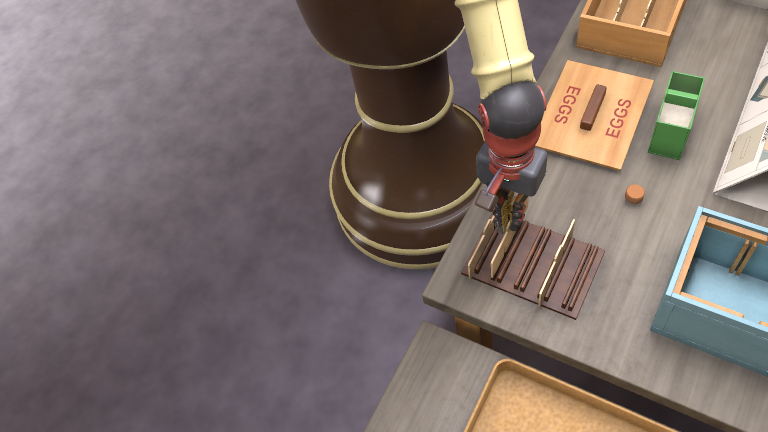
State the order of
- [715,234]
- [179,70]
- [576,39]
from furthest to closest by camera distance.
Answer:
[179,70] > [576,39] > [715,234]

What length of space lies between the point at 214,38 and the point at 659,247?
2.074 meters

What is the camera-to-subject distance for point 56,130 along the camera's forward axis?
2.661 metres

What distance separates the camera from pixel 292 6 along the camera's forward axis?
111.77 inches

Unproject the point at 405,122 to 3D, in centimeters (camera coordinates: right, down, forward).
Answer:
(5.4, -23.4, 180.0)

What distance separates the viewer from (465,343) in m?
1.277

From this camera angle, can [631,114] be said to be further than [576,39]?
No

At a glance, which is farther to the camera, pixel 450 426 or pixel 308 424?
pixel 308 424

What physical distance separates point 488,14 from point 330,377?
137.1cm

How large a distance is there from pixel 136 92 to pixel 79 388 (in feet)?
3.750

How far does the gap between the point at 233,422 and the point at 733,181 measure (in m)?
1.408

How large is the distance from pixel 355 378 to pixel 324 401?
0.105 meters

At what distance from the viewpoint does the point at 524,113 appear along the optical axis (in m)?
0.897

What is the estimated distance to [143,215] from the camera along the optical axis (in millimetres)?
2399

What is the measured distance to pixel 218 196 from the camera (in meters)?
2.398

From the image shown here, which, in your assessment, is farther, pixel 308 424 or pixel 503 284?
pixel 308 424

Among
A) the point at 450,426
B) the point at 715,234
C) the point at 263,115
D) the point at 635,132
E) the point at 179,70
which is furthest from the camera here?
the point at 179,70

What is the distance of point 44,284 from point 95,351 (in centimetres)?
32.9

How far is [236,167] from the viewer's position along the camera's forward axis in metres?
2.452

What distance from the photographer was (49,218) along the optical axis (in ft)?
8.031

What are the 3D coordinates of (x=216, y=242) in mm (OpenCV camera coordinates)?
(-536, 85, 2302)

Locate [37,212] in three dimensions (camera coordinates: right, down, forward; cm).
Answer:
(-118.8, -1.2, 246.9)

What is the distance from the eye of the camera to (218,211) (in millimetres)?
2365
